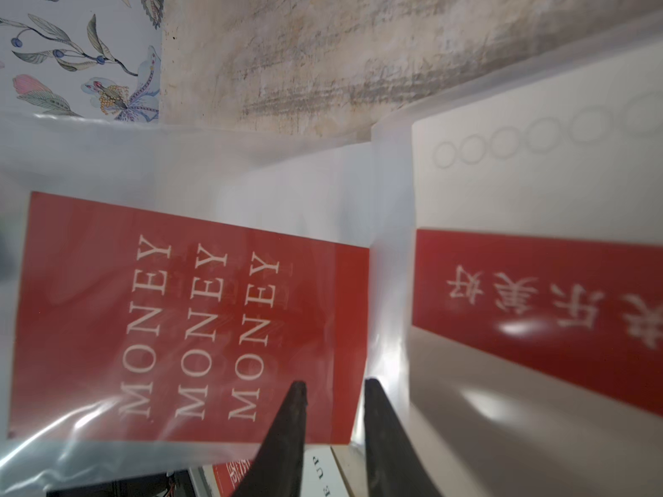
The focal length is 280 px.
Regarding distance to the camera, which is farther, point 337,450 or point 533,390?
point 337,450

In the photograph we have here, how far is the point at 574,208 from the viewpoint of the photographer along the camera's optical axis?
62 millimetres

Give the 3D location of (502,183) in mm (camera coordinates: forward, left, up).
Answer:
(74, -45, 16)

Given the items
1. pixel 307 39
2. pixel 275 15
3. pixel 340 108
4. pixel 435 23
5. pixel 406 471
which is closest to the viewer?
pixel 406 471

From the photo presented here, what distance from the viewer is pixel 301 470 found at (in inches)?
3.33

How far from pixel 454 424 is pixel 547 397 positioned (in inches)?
1.13

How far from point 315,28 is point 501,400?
208 mm

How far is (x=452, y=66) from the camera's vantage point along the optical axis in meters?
0.11

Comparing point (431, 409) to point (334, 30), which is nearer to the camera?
point (431, 409)

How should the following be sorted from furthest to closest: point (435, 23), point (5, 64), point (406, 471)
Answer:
1. point (5, 64)
2. point (435, 23)
3. point (406, 471)

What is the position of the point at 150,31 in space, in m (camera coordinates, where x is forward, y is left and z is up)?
(0.546, 0.356, 0.400)

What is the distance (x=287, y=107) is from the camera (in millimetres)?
205

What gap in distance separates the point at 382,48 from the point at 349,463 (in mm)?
210

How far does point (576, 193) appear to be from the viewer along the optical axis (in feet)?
0.20

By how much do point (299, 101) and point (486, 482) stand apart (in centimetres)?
20.3

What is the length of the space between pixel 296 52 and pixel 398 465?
222mm

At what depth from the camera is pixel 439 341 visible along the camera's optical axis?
89 mm

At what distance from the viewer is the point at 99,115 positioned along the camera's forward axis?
1.759 ft

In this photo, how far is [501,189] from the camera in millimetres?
74

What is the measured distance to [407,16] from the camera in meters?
0.13

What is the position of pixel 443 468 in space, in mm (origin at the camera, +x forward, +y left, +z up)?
(90, -35, -64)

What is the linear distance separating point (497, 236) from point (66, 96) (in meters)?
0.72

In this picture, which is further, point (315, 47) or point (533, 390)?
point (315, 47)
